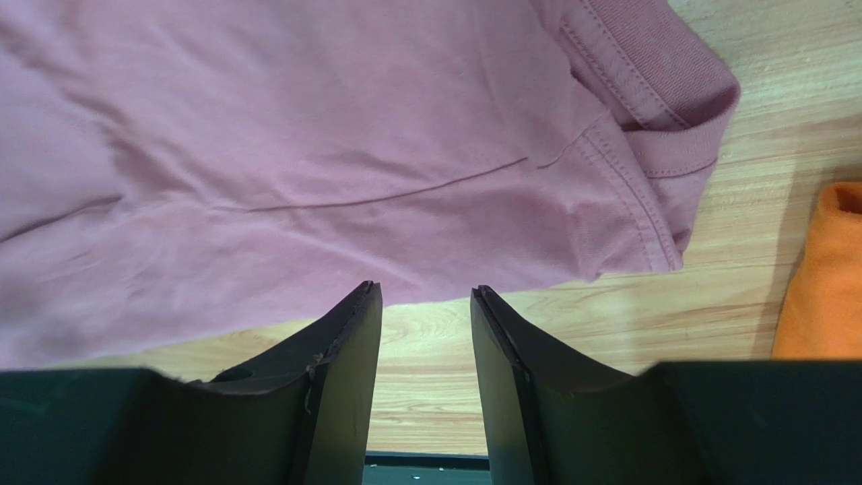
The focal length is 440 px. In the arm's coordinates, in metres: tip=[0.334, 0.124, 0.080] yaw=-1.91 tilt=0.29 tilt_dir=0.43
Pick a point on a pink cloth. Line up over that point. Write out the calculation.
Pink cloth: at (271, 150)
Where the gripper would land: (450, 204)
Gap right in the picture ~ -0.087 m
Gap up in the picture ~ 0.015 m
Picture right, in the arm's axes = (cos(yaw), sin(yaw)) = (cos(-1.91), sin(-1.91)) = (-0.333, -0.943)
Picture up, in the arm's axes = (-sin(yaw), cos(yaw)) = (0.943, -0.333)
Move = gap right * picture right + gap up * picture up = -0.087 * (-0.333, -0.943) + 0.015 * (0.943, -0.333) = (0.043, 0.077) m
Goal = tip + move = (0.334, 0.124) + (0.043, 0.077) = (0.377, 0.201) m
Length of the move = sqrt(0.043**2 + 0.077**2) = 0.088 m
Lined up to begin with (within 0.02 m)? 0.088 >= 0.02, so no
